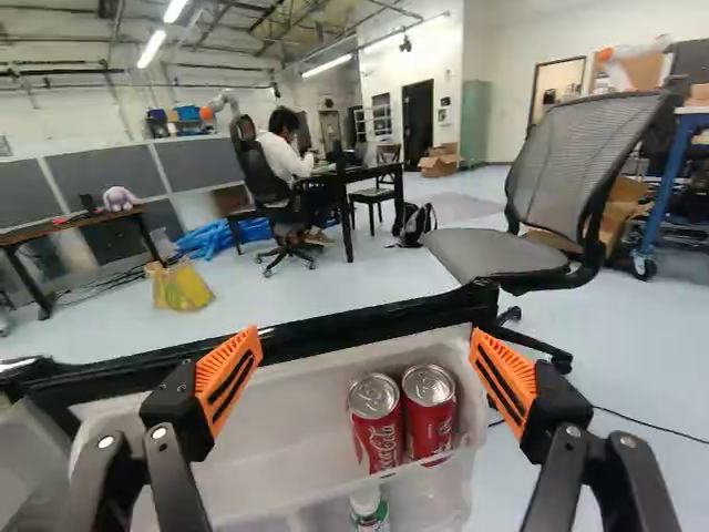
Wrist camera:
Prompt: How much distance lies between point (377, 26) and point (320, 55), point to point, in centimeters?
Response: 168.5 centimeters

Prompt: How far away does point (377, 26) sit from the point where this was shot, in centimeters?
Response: 609.2 centimeters

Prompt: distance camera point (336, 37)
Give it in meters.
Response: 6.395 meters

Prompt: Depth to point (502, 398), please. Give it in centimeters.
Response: 14.0 centimeters

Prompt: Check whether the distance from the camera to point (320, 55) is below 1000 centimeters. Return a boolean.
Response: true

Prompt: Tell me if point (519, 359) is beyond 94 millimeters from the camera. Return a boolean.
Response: true

